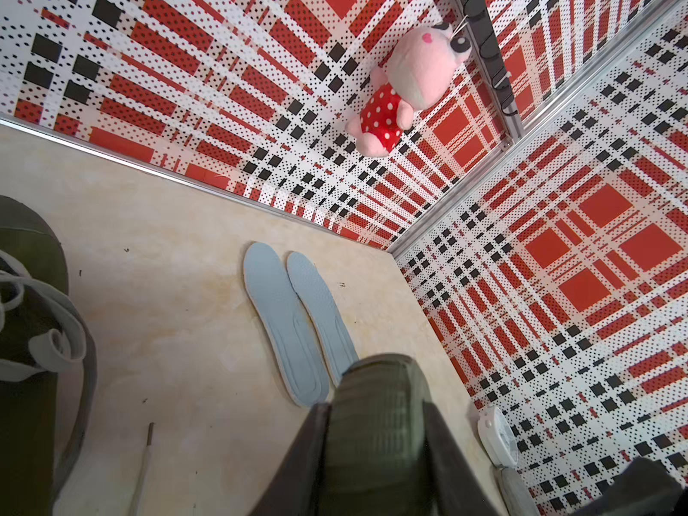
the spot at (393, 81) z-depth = 41.2 cm.
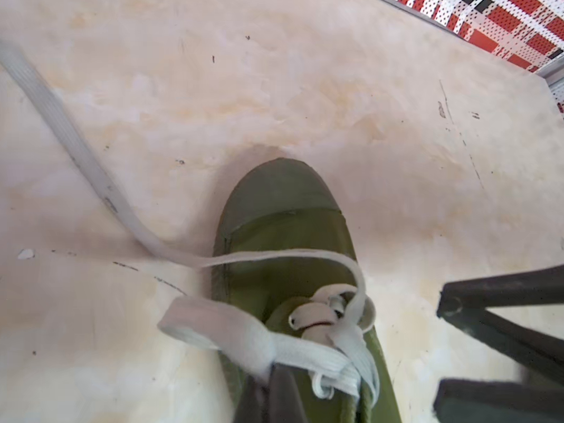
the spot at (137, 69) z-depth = 23.7 cm.
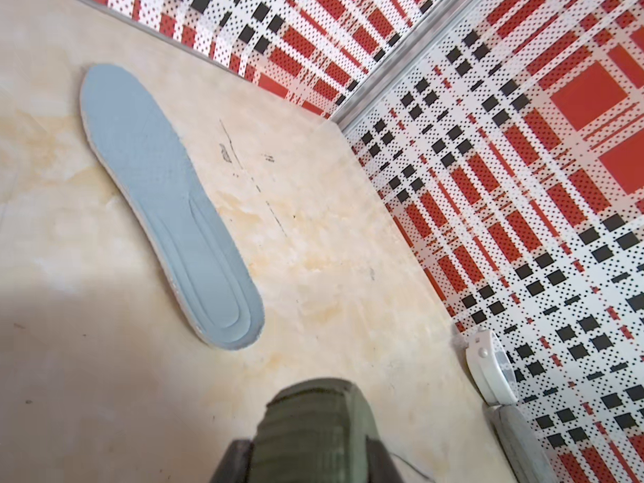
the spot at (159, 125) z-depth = 29.4 cm.
